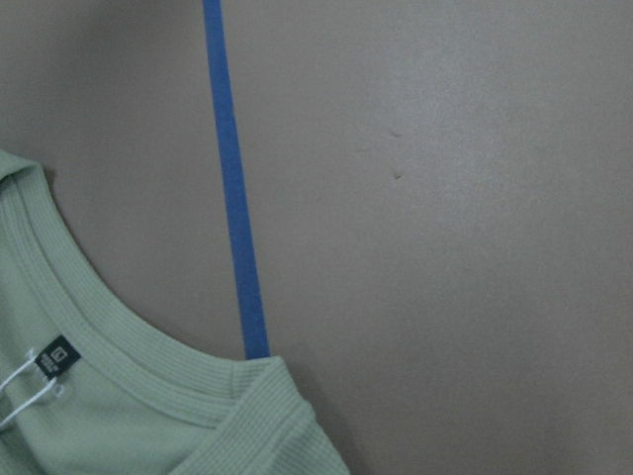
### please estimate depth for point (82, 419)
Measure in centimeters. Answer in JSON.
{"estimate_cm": 18.2}

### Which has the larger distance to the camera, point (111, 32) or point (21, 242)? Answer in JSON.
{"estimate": "point (111, 32)"}

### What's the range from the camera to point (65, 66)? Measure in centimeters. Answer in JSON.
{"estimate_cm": 25.3}

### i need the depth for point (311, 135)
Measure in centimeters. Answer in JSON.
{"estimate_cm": 21.6}

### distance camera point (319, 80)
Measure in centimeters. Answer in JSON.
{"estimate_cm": 22.7}

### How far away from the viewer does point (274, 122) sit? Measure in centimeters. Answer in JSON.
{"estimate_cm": 22.2}

